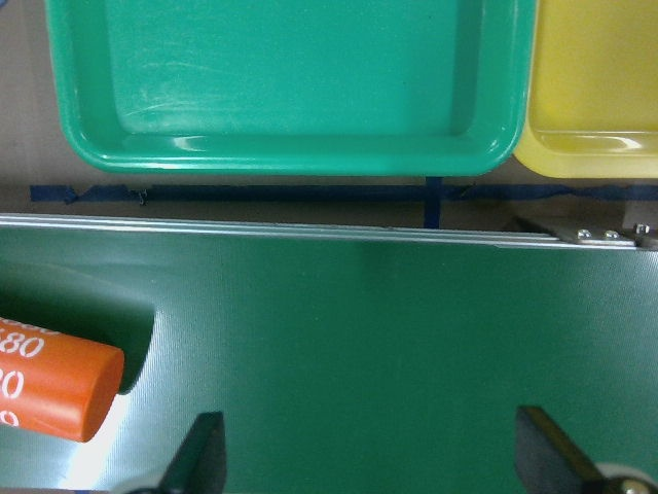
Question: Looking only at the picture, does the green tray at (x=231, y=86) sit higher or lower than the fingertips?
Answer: The green tray at (x=231, y=86) is higher in the picture.

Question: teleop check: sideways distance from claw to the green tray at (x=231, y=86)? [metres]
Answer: I'd say 0.07 m left.

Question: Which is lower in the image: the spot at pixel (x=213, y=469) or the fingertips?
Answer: The spot at pixel (x=213, y=469) is lower in the image.

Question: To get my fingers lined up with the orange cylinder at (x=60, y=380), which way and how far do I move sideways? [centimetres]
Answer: 14 cm left.

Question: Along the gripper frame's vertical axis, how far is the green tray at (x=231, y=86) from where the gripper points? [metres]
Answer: Move 0.14 m up.

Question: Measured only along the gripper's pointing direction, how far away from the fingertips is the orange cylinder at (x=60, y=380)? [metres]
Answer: I'd say 0.06 m.

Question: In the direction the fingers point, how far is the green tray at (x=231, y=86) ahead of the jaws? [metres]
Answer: 0.13 m ahead.

